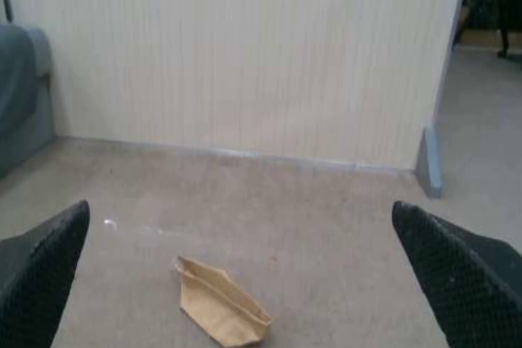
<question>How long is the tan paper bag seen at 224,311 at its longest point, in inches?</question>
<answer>7.8 in.</answer>
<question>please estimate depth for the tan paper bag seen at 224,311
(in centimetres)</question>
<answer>57.7 cm.</answer>
